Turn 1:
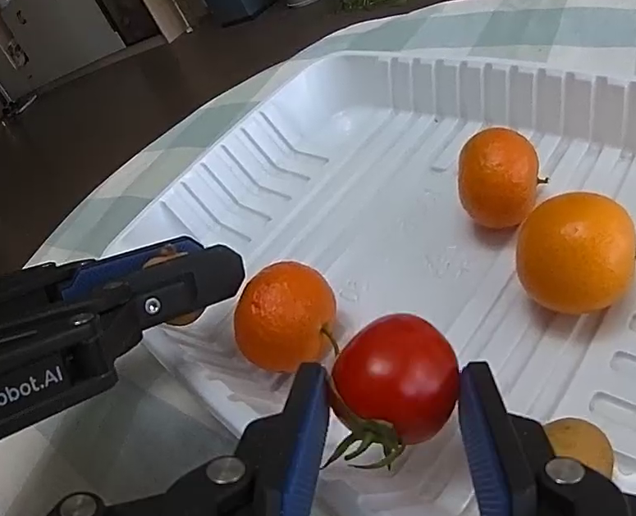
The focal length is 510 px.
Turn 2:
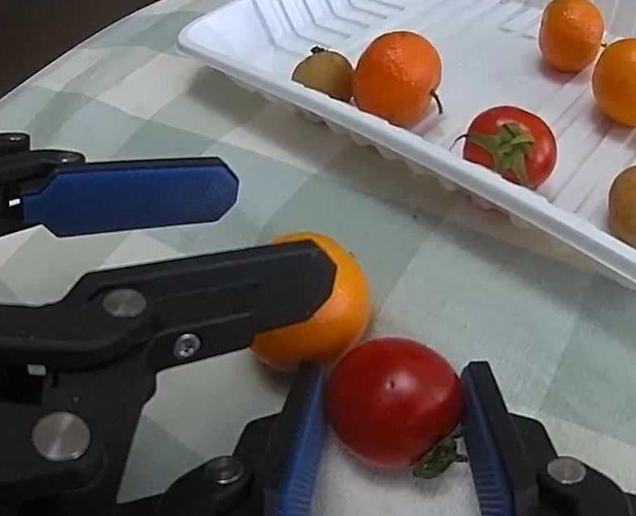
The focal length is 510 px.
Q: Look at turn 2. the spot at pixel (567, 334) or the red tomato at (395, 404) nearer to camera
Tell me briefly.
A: The red tomato at (395, 404), I think.
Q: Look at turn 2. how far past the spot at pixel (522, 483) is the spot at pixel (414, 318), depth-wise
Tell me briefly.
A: By about 71 mm.
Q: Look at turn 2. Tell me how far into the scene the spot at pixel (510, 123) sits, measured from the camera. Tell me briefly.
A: 142 mm, roughly.
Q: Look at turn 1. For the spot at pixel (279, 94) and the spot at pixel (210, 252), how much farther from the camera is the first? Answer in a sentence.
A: That's about 119 mm.
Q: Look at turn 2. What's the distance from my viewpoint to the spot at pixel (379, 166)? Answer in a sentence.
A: I'd estimate 188 mm.
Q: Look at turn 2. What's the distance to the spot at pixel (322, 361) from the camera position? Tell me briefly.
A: Approximately 128 mm.
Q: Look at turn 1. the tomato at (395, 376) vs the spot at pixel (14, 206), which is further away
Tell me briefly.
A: The spot at pixel (14, 206), by depth.
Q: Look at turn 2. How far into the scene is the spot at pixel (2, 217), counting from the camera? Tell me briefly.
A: Roughly 113 mm.
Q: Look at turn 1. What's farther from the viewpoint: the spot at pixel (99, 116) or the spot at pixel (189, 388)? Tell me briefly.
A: The spot at pixel (99, 116), by depth.
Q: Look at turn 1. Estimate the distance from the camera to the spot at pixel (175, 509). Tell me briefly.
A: Somewhere near 72 mm.
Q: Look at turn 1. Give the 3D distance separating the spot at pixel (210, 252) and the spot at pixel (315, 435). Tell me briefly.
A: ~87 mm
